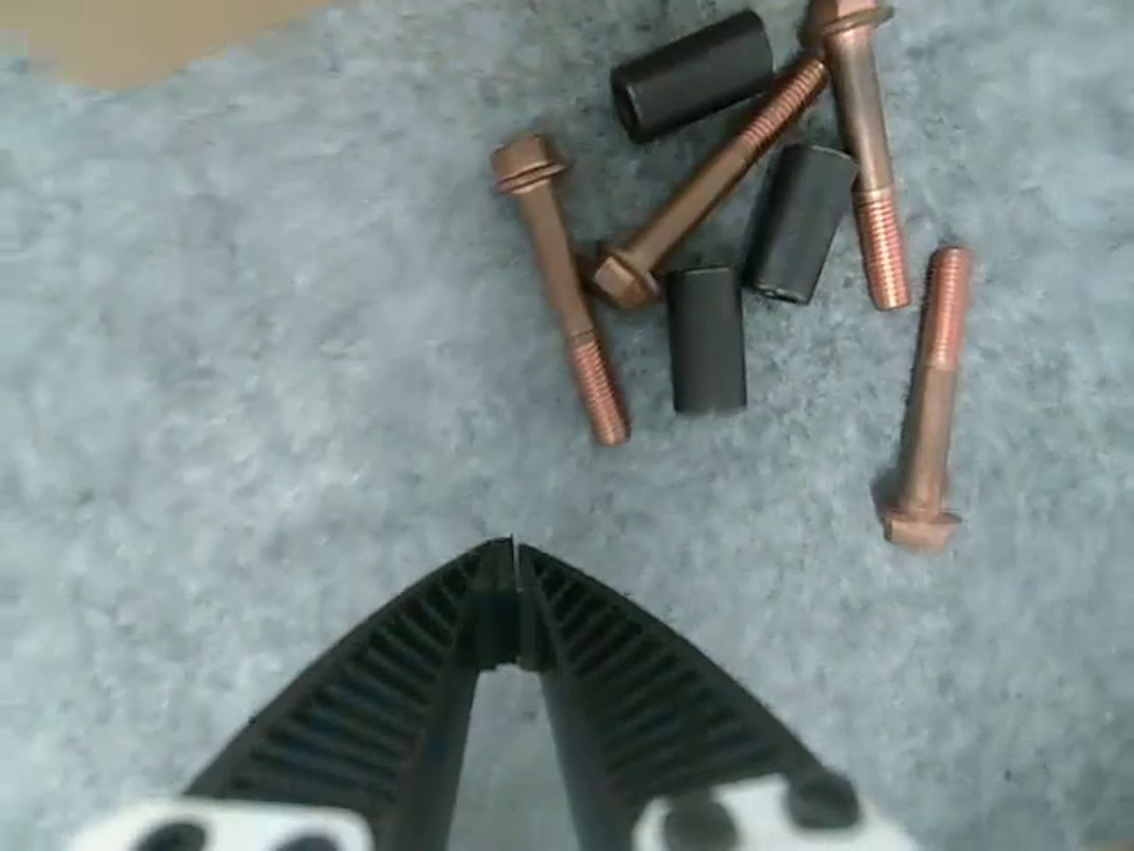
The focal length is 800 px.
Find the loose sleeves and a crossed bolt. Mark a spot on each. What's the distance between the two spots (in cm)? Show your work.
Loose sleeves: at (707, 335), depth: about 18.9 cm
Crossed bolt: at (711, 188), depth: about 18.9 cm
Gap across the image: about 3.5 cm
Depth gap = 18.9 - 18.9 = 0.0 cm
Straight-line distance = sqrt(gap across the image^2 + depth gap^2) = sqrt(3.5^2 + 0.0^2) = 3.5 cm
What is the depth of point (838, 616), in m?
0.22
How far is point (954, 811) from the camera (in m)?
0.23
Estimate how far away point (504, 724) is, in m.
0.22
